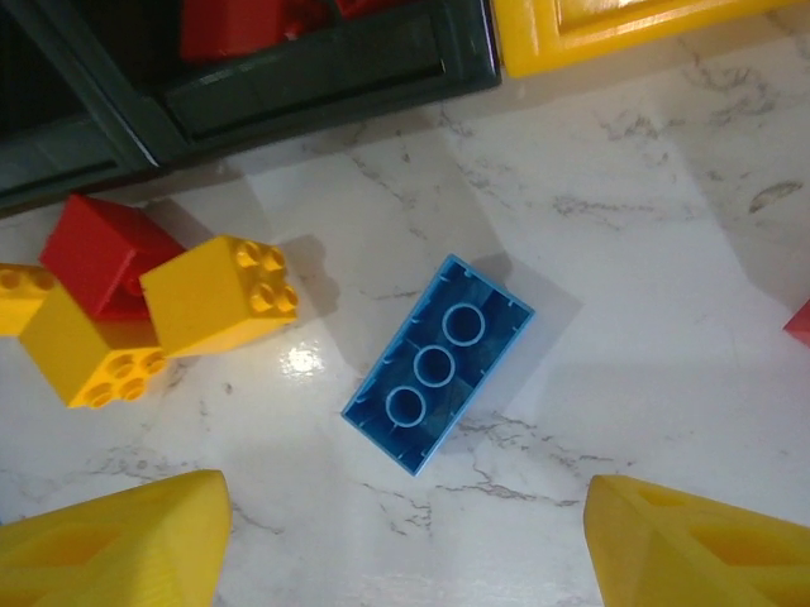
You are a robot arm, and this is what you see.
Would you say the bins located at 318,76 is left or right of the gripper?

Left, that's it.

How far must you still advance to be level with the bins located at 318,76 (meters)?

0.096 meters more.

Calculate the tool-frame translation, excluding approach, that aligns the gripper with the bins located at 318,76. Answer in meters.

Move 0.028 meters left and 0.073 meters up.

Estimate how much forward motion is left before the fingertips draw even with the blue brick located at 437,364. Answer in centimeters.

Around 6.6 centimeters forward.

